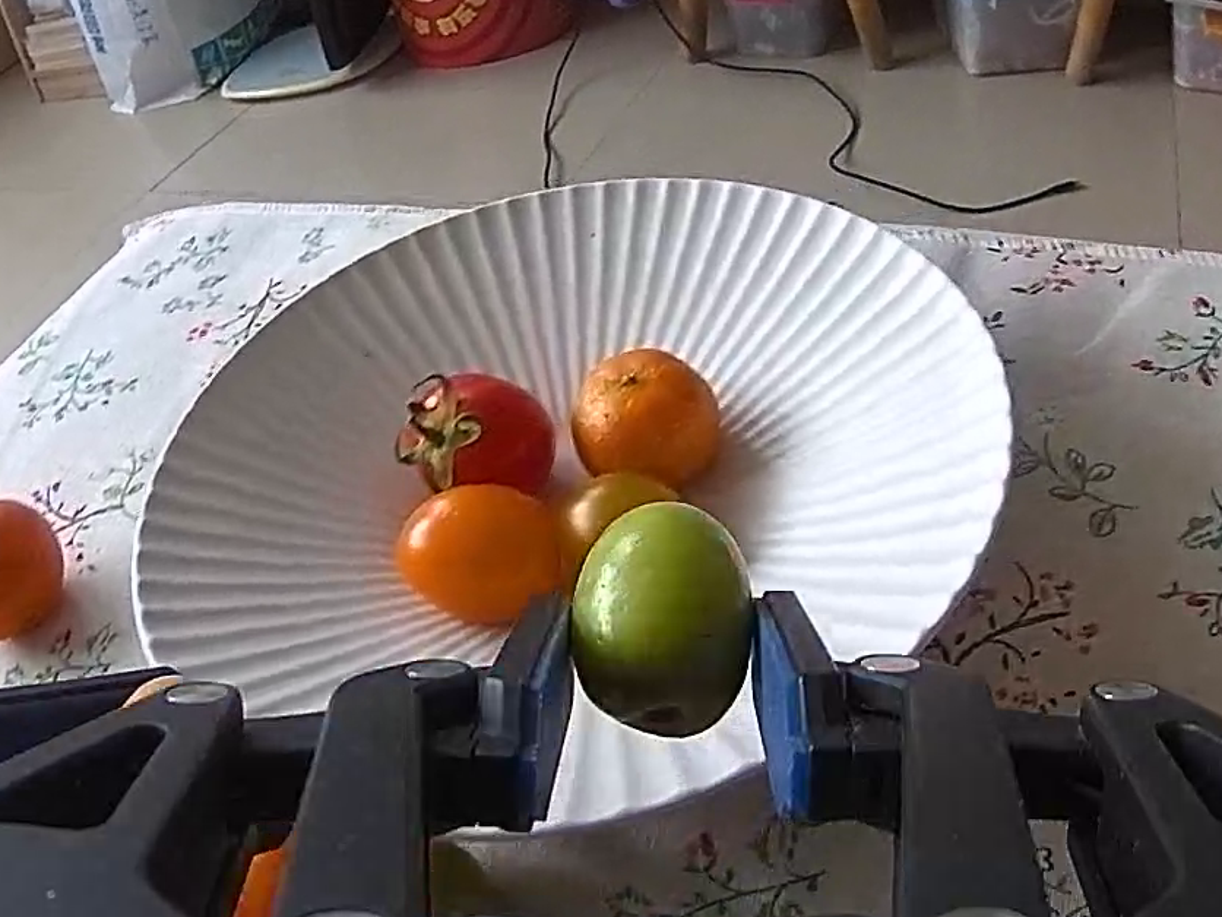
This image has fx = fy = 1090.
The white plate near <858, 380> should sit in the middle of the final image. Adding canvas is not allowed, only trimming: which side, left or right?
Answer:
left
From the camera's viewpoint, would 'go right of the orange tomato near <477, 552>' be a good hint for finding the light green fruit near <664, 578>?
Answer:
yes
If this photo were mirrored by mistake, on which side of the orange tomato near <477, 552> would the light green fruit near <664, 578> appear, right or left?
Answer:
left
